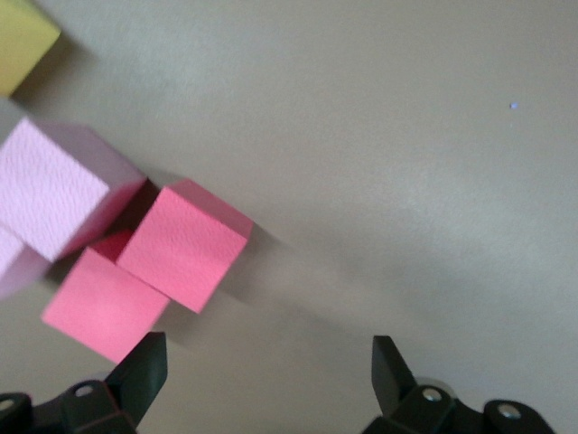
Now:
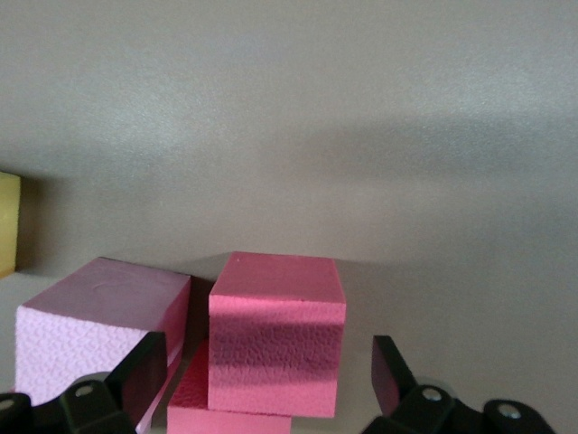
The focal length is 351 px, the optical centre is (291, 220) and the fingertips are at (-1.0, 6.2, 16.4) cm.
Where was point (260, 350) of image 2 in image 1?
[175, 241]
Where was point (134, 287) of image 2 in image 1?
[106, 158]
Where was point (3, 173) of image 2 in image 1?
[50, 20]
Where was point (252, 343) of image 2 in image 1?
[173, 233]
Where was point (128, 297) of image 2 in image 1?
[100, 162]
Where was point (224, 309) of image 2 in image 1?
[168, 201]
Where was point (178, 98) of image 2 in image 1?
[212, 54]
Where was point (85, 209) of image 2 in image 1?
[97, 85]
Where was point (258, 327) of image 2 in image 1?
[183, 225]
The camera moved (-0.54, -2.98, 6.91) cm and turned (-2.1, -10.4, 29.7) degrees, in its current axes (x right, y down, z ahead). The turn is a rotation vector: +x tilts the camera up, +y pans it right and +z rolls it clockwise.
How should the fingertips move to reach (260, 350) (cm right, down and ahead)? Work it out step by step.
Match in image 1: (175, 241)
Lens distortion: small
With the camera's turn undone = (175, 241) rotated by (2.1, 10.4, -29.7) degrees = (261, 265)
Shift in y = 265 - 350 = -85 px
Pixels from centre = 265 - 220 = 45 px
Depth = (focal length * move down - pixels from centre * move ahead) / shift = (351 * (-2.98) - 45 * 6.91) / (-85) = (-1045.98 - 310.95) / (-85) = -1356.93 / (-85) = 16.0 cm
Right of the camera = (x - centre x) * depth / focal length = (260 - 291) * 16.0 / 351 = -1.4 cm
Down from the camera = (y - centre y) * depth / focal length = (350 - 220) * 16.0 / 351 = 5.9 cm
Offset = (right, down, depth) - fingertips = (-1.4, 5.9, 16.0) - (-1.0, 6.2, 16.4) = (-0.4, -0.3, -0.4) cm
Between the fingers? yes
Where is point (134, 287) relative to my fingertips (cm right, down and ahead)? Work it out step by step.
Match in image 1: (106, 158)
Lens distortion: small
With the camera's turn undone = (106, 158) rotated by (2.1, 10.4, -29.7) degrees = (170, 228)
Shift in y = 228 - 287 = -59 px
Pixels from centre = 228 - 220 = 8 px
Depth = (focal length * move down - pixels from centre * move ahead) / shift = (351 * (-2.98) - 8 * 6.91) / (-59) = (-1045.98 - 55.28) / (-59) = -1101.26 / (-59) = 18.7 cm
Right of the camera = (x - centre x) * depth / focal length = (134 - 291) * 18.7 / 351 = -8.4 cm
Down from the camera = (y - centre y) * depth / focal length = (287 - 220) * 18.7 / 351 = 3.6 cm
Offset = (right, down, depth) - fingertips = (-8.4, 3.6, 18.7) - (-1.0, 6.2, 16.4) = (-7.4, -2.6, 2.3) cm
Between the fingers? no
